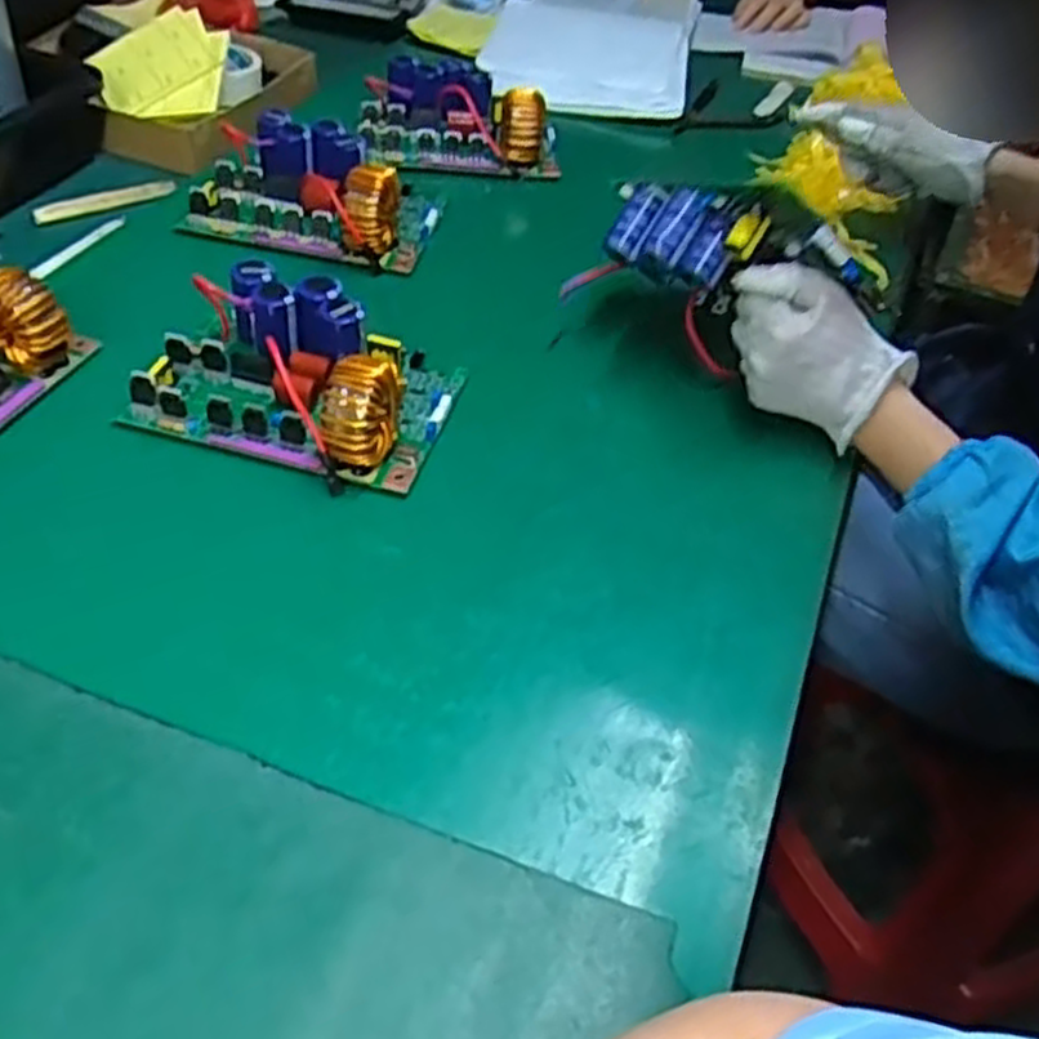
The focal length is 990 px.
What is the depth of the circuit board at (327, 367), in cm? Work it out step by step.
Edges: (164, 336), (451, 409)
Actual size ≈ 19.2 cm
Apparent size = √((451 - 164)² + (409 - 336)²) = 296 px
Depth = focal length · actual size / apparent size = 990 · 19.2 / 296 = 64.2 cm
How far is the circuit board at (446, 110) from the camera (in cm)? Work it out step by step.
Edges: (359, 113), (554, 129)
Actual size ≈ 18.5 cm
Apparent size = √((554 - 359)² + (129 - 113)²) = 196 px
Depth = focal length · actual size / apparent size = 990 · 18.5 / 196 = 93.4 cm
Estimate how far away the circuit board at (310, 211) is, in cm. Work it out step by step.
Edges: (192, 187), (431, 234)
Actual size ≈ 20.0 cm
Apparent size = √((431 - 192)² + (234 - 187)²) = 244 px
Depth = focal length · actual size / apparent size = 990 · 20.0 / 244 = 81.1 cm
